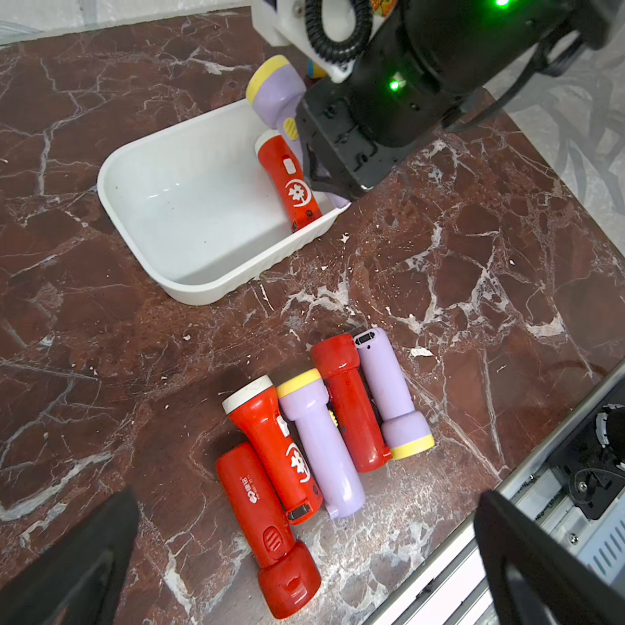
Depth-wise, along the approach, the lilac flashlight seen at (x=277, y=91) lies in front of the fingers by 27.1 centimetres.
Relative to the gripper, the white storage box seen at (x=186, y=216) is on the left.
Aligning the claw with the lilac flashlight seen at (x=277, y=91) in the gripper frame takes 2.2 centimetres to the left and 10.9 centimetres up.
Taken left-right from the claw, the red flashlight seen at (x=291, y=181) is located 1.3 centimetres to the left.
